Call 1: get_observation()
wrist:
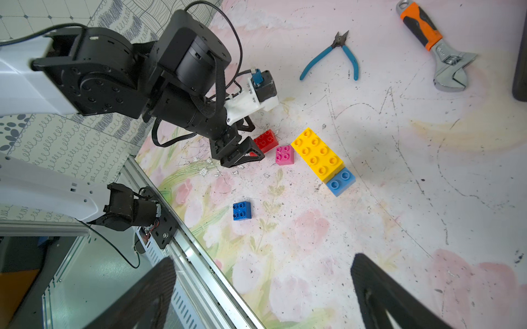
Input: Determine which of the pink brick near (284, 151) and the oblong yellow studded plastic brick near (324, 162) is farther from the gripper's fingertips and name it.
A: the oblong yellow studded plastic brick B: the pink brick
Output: B
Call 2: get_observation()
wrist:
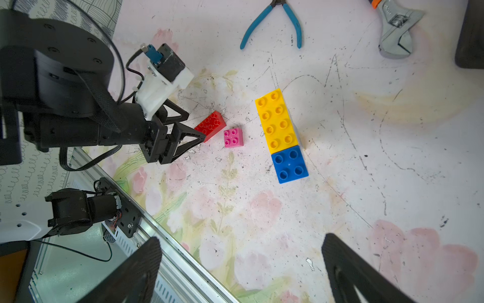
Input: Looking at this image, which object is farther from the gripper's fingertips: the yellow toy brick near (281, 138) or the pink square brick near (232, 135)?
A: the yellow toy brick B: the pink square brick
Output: B
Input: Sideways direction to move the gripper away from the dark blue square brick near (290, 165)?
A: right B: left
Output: B
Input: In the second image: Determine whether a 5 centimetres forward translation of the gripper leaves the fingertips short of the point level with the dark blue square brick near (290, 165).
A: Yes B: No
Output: A
